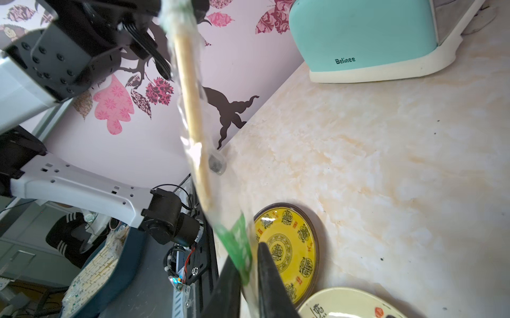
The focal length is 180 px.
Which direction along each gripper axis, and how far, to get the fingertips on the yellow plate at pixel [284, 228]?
5.9 cm to the right, 15.7 cm down, 15.8 cm forward.
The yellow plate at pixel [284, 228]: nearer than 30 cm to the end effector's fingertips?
Yes.
